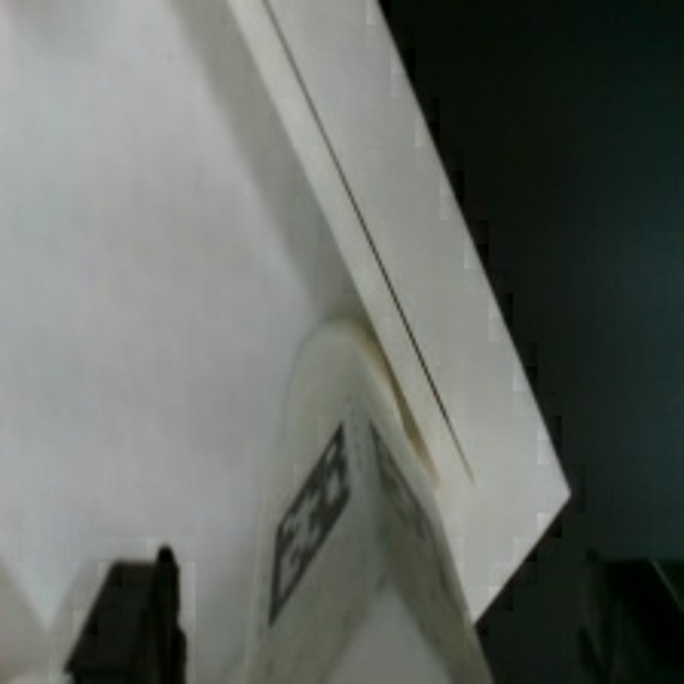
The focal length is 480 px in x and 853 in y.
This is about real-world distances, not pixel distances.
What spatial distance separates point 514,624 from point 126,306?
0.14 meters

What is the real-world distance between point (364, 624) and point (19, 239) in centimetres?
12.8

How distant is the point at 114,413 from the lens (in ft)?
0.49

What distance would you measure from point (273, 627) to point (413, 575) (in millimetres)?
26

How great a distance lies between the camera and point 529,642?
0.17m

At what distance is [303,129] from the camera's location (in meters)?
0.12

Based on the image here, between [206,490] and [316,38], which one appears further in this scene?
[206,490]

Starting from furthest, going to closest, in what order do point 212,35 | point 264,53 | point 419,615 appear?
1. point 212,35
2. point 264,53
3. point 419,615

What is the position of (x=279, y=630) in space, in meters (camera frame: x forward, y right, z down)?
(0.082, -0.011, 0.028)

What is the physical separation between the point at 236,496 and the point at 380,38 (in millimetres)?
90

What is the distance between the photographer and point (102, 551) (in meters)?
0.15

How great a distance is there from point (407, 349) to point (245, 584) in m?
0.07

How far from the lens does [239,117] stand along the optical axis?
0.452 feet

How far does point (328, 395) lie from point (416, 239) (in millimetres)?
32

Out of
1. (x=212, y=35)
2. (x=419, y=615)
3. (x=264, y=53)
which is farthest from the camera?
(x=212, y=35)

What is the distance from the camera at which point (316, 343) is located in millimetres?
142

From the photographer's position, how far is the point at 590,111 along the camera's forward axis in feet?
0.48

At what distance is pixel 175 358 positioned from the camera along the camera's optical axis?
0.15 meters

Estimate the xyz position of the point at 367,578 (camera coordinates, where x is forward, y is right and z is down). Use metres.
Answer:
(0.066, 0.003, 0.019)

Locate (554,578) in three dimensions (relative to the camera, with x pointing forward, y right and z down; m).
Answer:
(0.170, 0.073, 0.048)

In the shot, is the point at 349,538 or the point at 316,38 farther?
the point at 316,38

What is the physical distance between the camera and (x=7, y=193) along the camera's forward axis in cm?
13.7

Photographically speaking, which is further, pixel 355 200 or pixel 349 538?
pixel 355 200
